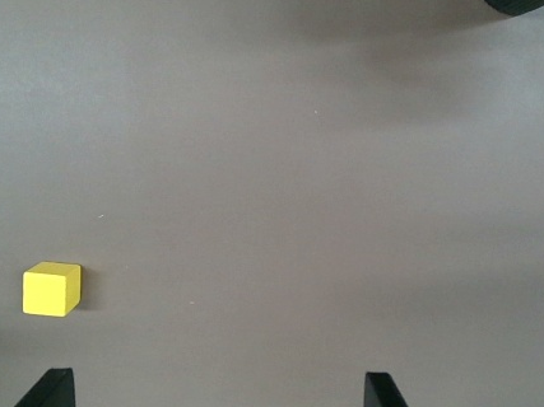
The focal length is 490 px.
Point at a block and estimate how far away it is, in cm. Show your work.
Location: (51, 289)
Opposite edges: (22, 289), (80, 289)
Apparent span = 80 - 22 = 58 px
Physical span ≈ 6.6 cm
Depth = focal length · physical span / apparent span = 490 · 6.6 / 58 = 55.8 cm
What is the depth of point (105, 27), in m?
0.56
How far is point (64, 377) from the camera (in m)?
0.15
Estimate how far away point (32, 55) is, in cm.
56.8
